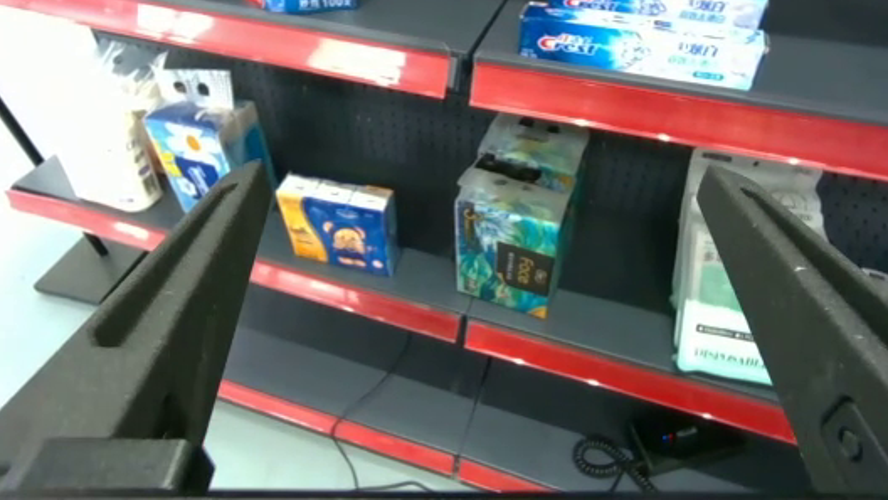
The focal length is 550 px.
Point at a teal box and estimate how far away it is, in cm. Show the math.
Location: (206, 138)
Edges: (163, 162), (261, 135)
Size in the image = sqrt((261 - 163)**2 + (162 - 135)**2) = 102 px
Actual size ~ 14.7 cm
Distance = focal length * actual size / size in the image = 550 * 14.7 / 102 = 79.3 cm
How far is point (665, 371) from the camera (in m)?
0.699
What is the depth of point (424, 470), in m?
1.021
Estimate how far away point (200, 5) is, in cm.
55.9
